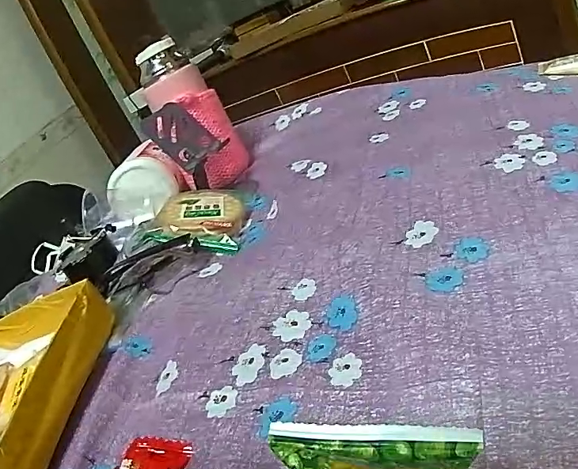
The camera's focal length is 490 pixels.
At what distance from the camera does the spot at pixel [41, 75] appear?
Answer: 68.2 inches
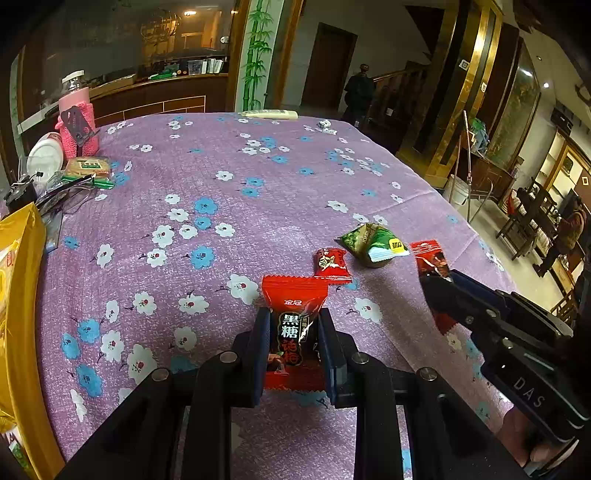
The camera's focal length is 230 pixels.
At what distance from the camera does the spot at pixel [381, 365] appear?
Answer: 2.8 inches
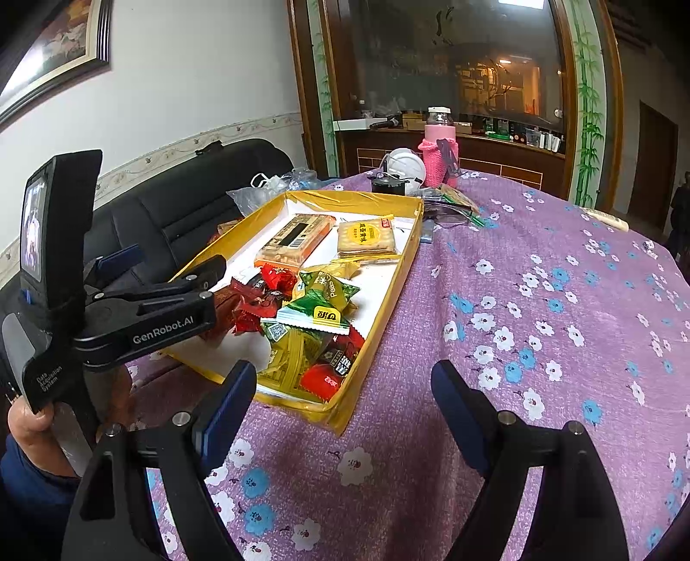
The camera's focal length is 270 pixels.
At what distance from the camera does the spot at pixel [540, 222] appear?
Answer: 14.8 inches
